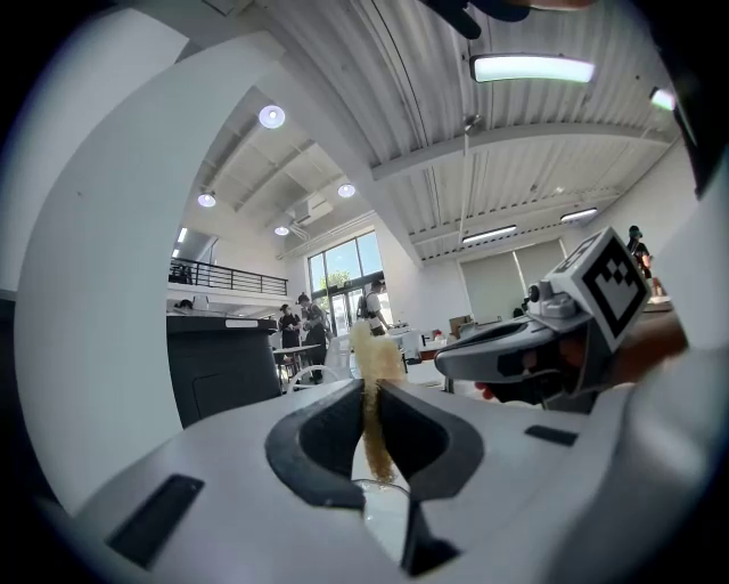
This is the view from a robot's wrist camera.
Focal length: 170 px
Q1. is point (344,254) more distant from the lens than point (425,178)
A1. Yes.

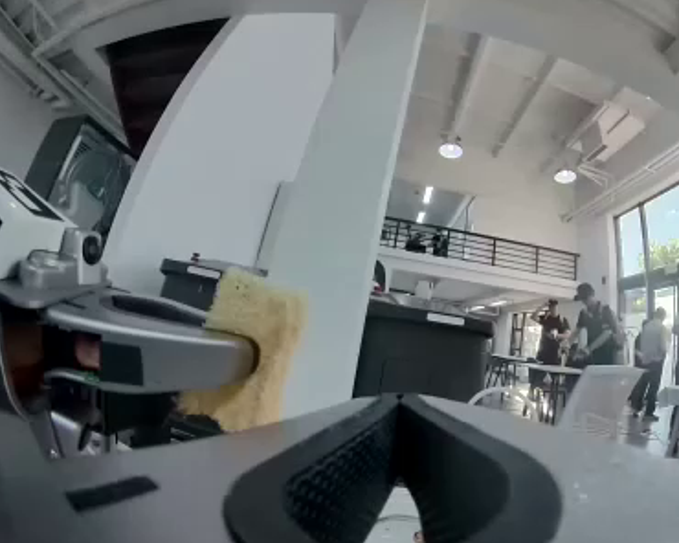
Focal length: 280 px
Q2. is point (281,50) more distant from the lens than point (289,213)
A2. Yes.

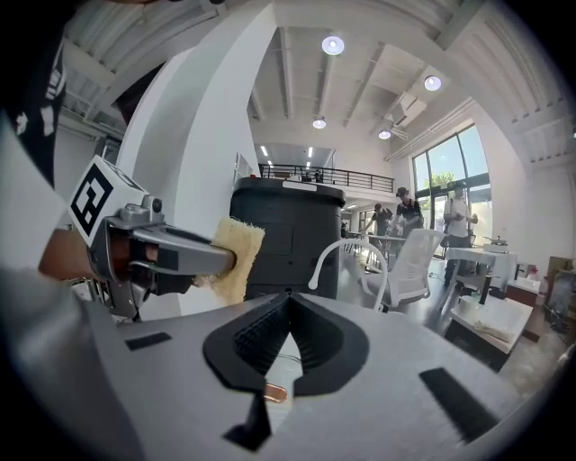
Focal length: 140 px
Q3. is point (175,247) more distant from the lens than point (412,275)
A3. No.

